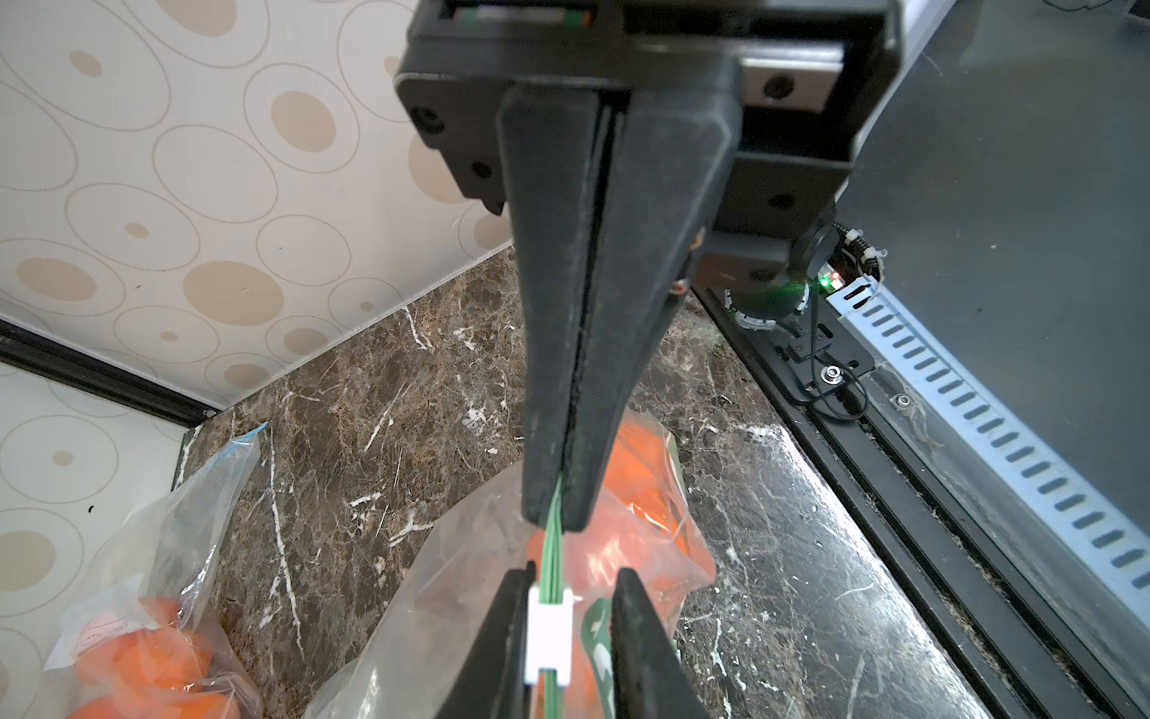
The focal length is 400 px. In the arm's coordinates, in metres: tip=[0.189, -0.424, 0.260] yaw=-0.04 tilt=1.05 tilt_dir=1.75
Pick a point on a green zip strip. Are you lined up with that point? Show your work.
Green zip strip: at (553, 535)
Where the gripper would land, going straight down: (571, 585)
Offset right in the picture ≈ 0.003 m
Offset up in the picture ≈ 0.007 m
Picture right, in the arm's axes = (cos(yaw), sin(yaw)) = (cos(-0.04), sin(-0.04)) = (0.999, -0.040)
Picture up, in the arm's axes = (-sin(yaw), cos(yaw)) = (0.040, 0.999)
Move = offset right × picture right + offset up × picture up = 0.003 × (0.999, -0.040) + 0.007 × (0.040, 0.999) = (0.003, 0.007) m
New position = tip + move = (0.189, -0.424) + (0.003, 0.007) = (0.192, -0.417) m
Length of the move = √(0.003² + 0.007²) = 0.008 m
Lined up (within 0.02 m)? 0.008 < 0.02, so yes
